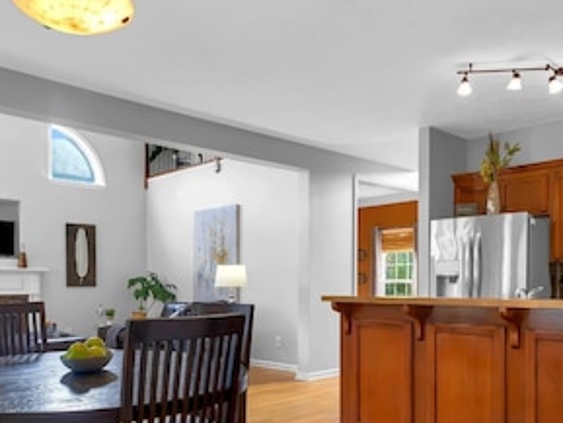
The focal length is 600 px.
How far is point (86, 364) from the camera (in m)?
2.18
